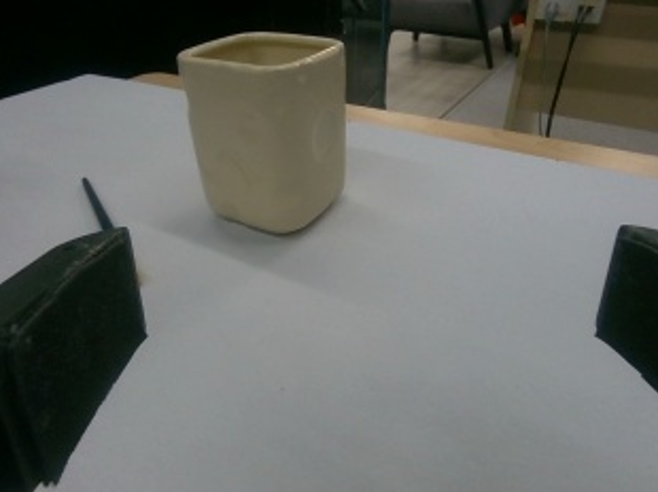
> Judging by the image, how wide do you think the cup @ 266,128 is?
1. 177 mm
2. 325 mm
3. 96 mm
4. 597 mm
3.
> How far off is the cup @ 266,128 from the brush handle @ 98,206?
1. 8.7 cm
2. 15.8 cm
2.
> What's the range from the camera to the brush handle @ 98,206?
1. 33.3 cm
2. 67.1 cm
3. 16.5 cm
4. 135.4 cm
1.
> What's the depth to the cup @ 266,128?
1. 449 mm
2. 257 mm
2.
